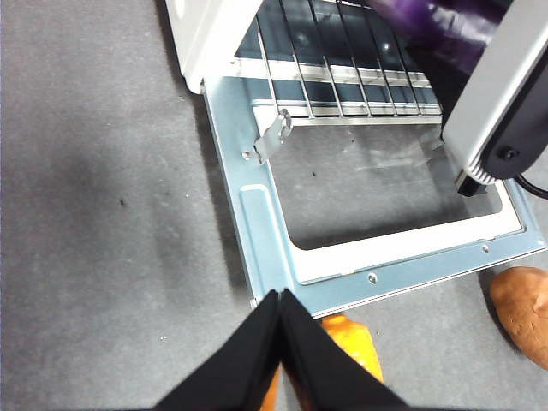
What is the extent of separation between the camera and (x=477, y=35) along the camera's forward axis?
0.212m

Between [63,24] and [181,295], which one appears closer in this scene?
[181,295]

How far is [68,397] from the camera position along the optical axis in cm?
20.2

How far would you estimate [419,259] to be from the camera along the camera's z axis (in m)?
0.281

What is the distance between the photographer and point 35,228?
0.220 meters

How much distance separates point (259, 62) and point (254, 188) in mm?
85

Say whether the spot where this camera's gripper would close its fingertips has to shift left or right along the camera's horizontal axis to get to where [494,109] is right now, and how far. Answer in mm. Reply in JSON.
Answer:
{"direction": "right", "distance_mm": 91}

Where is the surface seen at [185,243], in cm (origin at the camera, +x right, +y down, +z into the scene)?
(-6.2, 2.5, 25.5)

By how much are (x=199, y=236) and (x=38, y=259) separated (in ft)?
0.300

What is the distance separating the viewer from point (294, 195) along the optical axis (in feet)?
1.003

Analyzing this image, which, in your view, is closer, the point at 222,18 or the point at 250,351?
the point at 250,351

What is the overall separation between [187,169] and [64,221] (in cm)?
8.4

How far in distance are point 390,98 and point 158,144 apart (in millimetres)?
197

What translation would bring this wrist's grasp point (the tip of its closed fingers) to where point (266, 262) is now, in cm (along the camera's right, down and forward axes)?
(-0.9, 0.4, 10.5)

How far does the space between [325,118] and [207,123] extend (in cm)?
9.1

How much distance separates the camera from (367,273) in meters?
0.258

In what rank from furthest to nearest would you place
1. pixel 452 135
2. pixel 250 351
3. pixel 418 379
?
pixel 418 379, pixel 452 135, pixel 250 351

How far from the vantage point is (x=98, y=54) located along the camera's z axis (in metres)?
0.273

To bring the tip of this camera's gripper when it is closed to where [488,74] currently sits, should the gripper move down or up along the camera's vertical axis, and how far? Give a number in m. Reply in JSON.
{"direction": "up", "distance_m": 0.087}

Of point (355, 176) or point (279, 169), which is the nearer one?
point (279, 169)

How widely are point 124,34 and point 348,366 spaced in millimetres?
293

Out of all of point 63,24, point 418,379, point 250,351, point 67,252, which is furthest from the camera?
point 418,379

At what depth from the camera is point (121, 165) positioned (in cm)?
25.4

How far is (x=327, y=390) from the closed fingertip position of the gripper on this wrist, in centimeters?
5.5

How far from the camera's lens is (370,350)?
25.2 centimetres

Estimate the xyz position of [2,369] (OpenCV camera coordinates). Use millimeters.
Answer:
(-139, 82, 194)

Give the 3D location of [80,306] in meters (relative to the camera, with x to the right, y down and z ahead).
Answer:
(-0.111, 0.056, 0.217)
